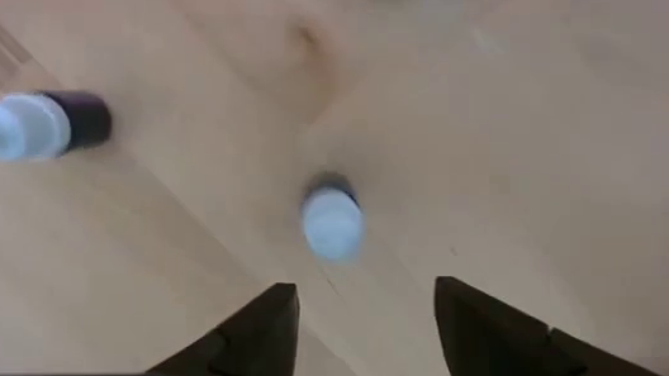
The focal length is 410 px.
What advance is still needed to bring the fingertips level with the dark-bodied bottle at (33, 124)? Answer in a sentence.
The forward offset of the dark-bodied bottle at (33, 124) from the gripper's fingertips along the tool axis is 1.7 centimeters.

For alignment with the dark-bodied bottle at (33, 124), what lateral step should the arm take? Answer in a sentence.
The lateral move that lines the hand up with the dark-bodied bottle at (33, 124) is 9.2 centimeters left.

